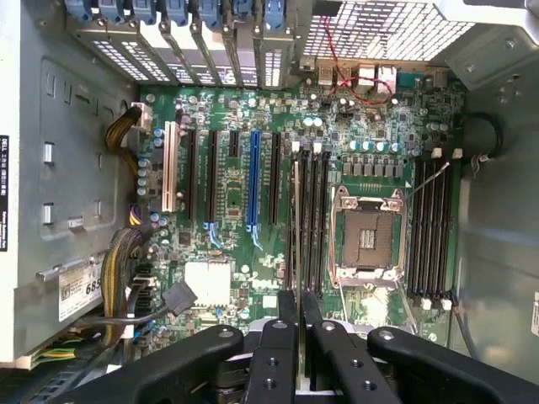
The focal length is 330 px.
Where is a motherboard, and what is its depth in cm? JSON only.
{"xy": [229, 156], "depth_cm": 31.9}
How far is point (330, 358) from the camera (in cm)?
8.8
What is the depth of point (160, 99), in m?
0.321
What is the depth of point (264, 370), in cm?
8.1
